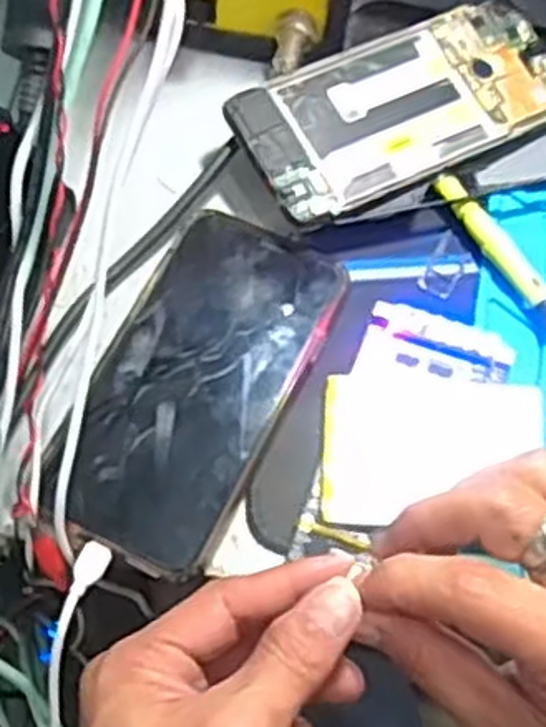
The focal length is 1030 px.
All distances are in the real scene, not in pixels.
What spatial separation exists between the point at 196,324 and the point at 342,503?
0.098 metres

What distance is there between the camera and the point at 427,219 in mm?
480

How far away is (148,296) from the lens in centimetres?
44.6

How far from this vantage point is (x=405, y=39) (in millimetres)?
496

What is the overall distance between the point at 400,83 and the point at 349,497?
0.652ft

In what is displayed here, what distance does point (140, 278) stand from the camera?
45.1cm

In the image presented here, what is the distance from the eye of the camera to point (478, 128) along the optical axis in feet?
1.583

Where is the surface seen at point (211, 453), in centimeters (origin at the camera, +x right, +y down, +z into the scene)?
(-2.5, 3.7, 41.6)

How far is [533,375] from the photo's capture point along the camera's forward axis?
1.466 ft

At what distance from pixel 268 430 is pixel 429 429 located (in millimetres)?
67

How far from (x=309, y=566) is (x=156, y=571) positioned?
0.086m

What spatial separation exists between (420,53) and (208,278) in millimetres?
151

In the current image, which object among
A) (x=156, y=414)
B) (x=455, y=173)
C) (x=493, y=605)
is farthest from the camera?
(x=455, y=173)

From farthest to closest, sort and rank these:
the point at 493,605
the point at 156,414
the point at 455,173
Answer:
the point at 455,173 > the point at 156,414 > the point at 493,605

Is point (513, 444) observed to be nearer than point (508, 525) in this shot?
No

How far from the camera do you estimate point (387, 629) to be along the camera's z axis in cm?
32.5

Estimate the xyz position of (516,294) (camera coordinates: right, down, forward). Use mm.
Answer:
(106, -30, 460)

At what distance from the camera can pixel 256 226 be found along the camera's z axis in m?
0.474

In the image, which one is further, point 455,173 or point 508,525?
point 455,173

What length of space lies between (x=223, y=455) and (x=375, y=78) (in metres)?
0.194

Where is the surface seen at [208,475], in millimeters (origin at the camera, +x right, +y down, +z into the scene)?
(-26, 45, 413)

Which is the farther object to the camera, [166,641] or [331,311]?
[331,311]

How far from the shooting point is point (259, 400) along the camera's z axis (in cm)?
42.7
